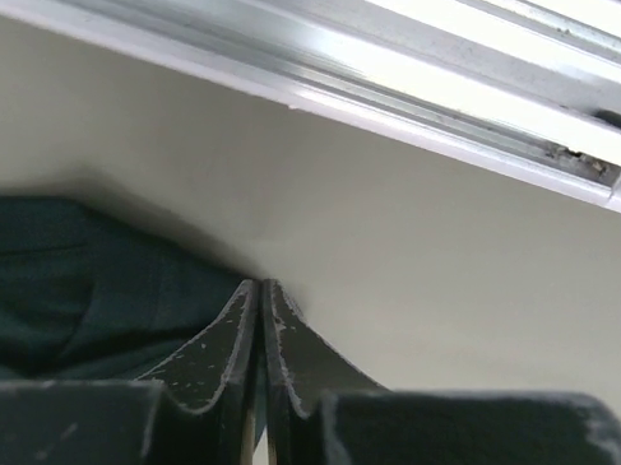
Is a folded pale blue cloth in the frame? no
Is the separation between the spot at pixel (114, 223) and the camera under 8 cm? no
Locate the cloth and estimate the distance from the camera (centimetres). (19, 282), 15.8 cm
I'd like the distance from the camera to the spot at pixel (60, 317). 16.4 cm
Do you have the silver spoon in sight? no
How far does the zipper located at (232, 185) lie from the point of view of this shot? I can't spot any zipper.
